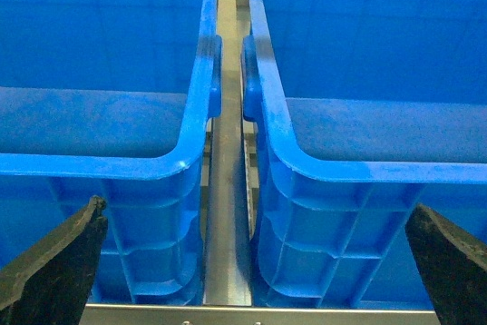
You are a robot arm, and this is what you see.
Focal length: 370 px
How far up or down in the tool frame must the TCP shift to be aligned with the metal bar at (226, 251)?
down 6.8 inches

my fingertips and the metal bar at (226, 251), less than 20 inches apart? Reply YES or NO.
YES

